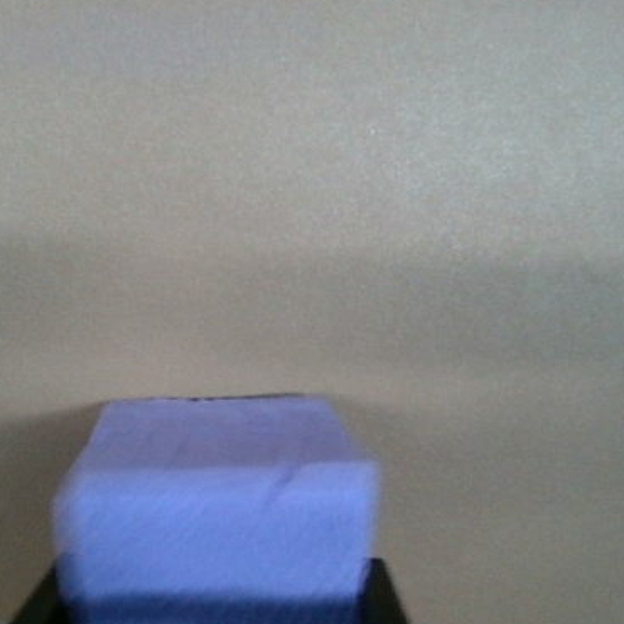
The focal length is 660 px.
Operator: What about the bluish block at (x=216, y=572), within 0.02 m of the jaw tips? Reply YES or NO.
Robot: NO
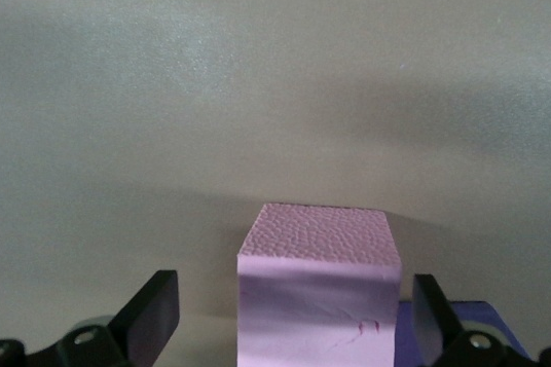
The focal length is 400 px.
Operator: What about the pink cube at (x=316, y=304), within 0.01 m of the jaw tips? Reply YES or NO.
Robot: NO
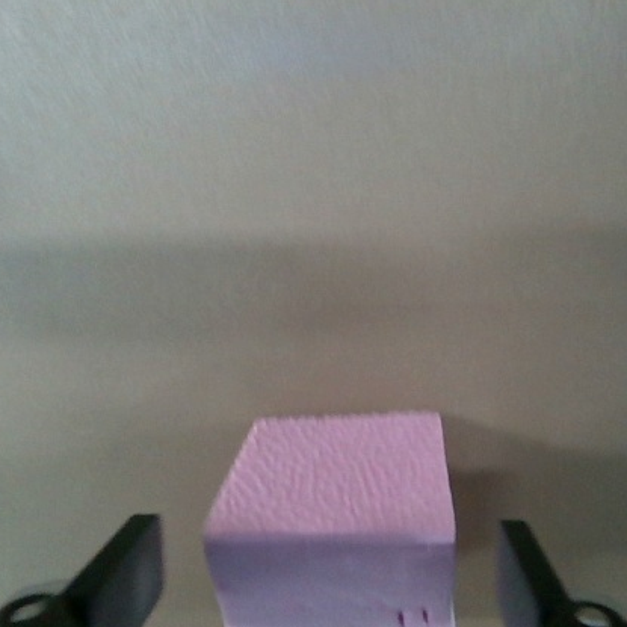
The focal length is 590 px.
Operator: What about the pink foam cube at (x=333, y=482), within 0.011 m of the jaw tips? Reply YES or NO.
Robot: NO
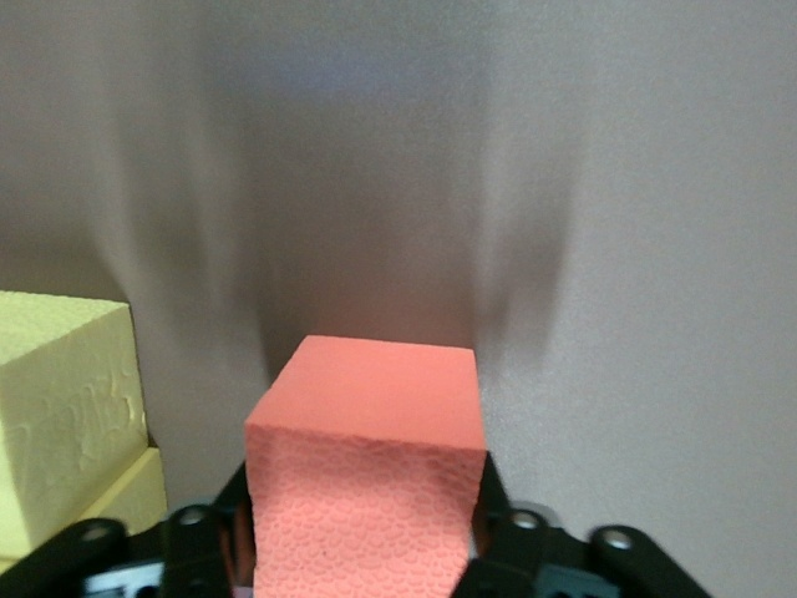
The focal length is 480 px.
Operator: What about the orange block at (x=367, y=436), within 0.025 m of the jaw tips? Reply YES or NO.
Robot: NO
